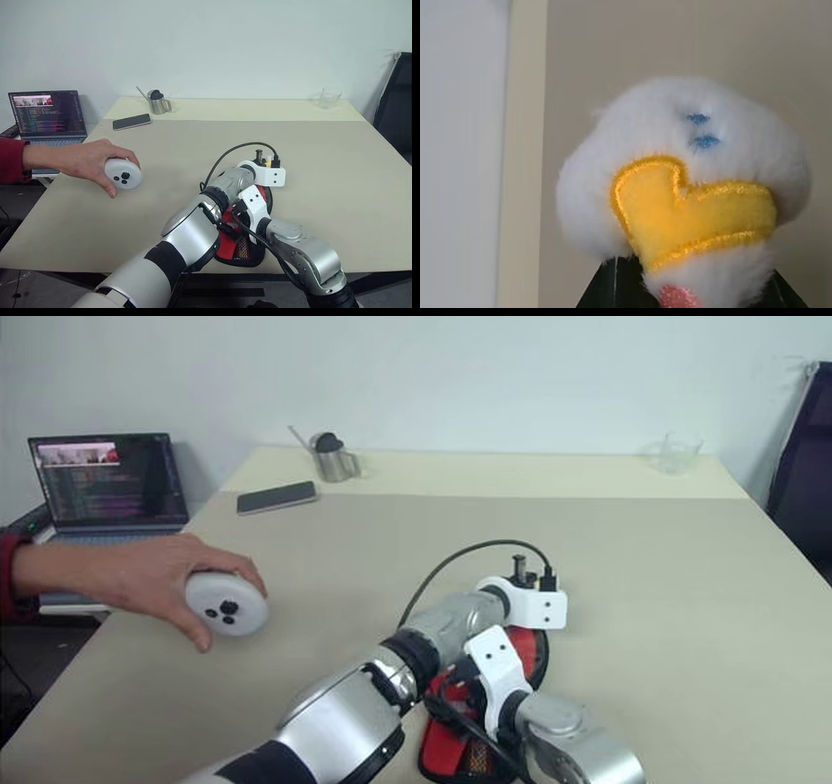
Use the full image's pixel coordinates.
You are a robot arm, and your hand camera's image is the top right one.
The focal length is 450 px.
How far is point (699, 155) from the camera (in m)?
0.069
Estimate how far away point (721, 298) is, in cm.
6.4
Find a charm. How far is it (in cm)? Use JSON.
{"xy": [687, 186], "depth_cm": 6.7}
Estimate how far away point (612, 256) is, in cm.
7.5
